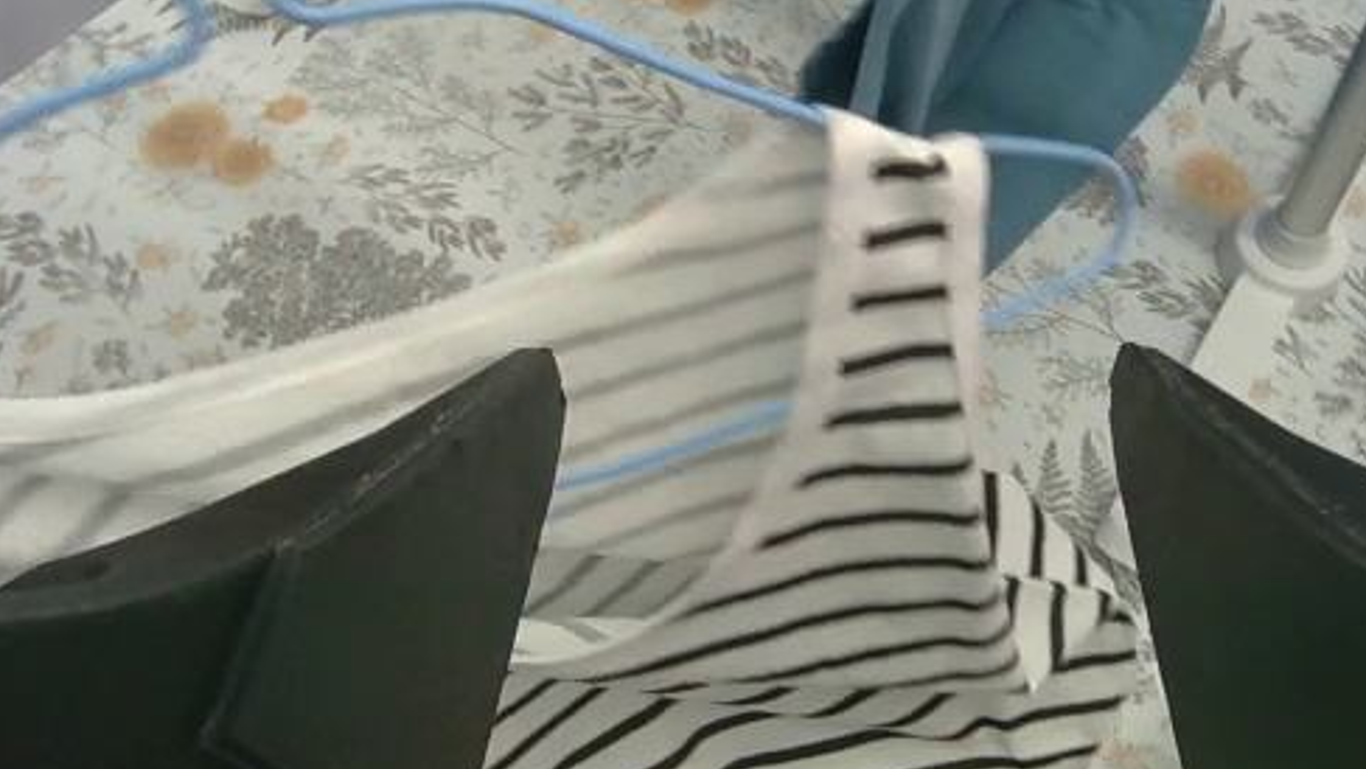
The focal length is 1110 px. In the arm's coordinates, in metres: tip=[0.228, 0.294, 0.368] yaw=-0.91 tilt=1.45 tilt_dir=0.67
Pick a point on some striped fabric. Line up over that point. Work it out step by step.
Striped fabric: at (817, 644)
Going straight down, the gripper lands at: (859, 745)
Error right in the picture ~ -0.011 m
Error up in the picture ~ 0.011 m
Picture right, in the arm's axes = (cos(yaw), sin(yaw)) = (cos(-0.91), sin(-0.91)) = (0.614, -0.790)
Picture up, in the arm's axes = (-sin(yaw), cos(yaw)) = (0.790, 0.614)
Move = error right * picture right + error up * picture up = -0.011 * (0.614, -0.790) + 0.011 * (0.790, 0.614) = (0.002, 0.015) m
Goal = tip + move = (0.228, 0.294) + (0.002, 0.015) = (0.230, 0.309) m
Distance to move = sqrt(0.002**2 + 0.015**2) = 0.015 m
Lined up before moving (within 0.02 m)? 0.015 < 0.02, so yes
